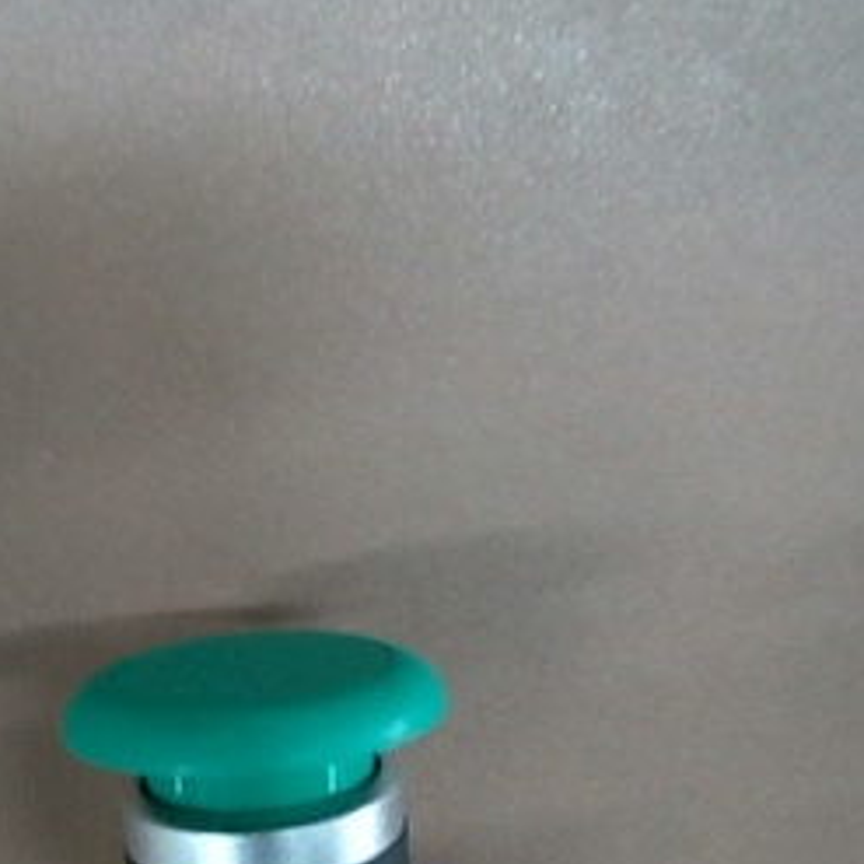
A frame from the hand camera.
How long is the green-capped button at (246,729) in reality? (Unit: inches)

1.4 inches

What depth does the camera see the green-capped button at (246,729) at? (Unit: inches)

5.2 inches

